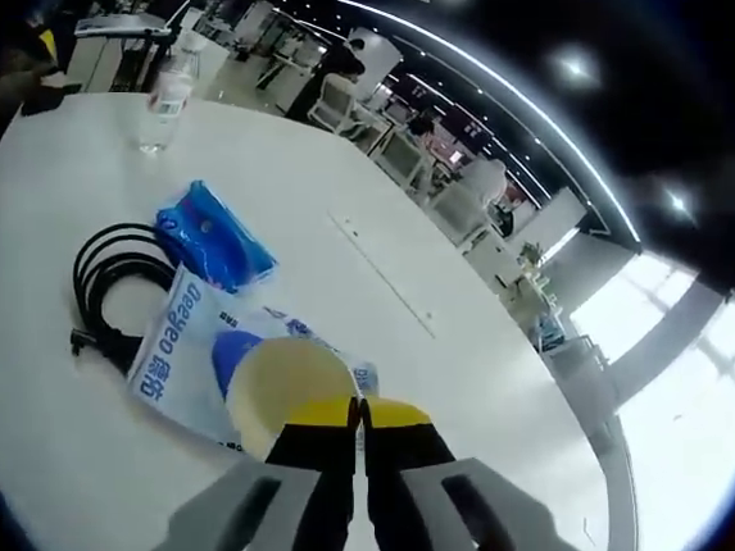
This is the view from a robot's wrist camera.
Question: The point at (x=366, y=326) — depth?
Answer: 1 foot

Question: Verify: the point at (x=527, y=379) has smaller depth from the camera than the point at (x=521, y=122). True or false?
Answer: true

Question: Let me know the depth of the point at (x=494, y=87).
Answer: 12 feet

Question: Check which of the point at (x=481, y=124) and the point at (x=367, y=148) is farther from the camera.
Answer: the point at (x=367, y=148)

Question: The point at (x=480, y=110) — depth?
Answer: 15 feet

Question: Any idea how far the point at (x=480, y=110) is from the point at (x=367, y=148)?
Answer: 10 feet

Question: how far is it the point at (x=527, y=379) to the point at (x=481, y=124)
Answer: 10 feet

